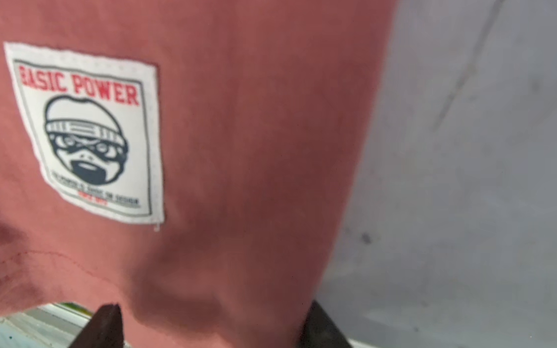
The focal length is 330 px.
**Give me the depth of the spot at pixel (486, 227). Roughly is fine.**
Around 8 centimeters

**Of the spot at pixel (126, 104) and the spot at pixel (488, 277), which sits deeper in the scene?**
The spot at pixel (488, 277)

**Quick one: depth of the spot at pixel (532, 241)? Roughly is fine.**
Around 8 centimeters

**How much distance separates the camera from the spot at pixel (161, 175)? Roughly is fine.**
Around 7 centimeters

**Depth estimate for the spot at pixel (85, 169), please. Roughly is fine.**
Around 8 centimeters

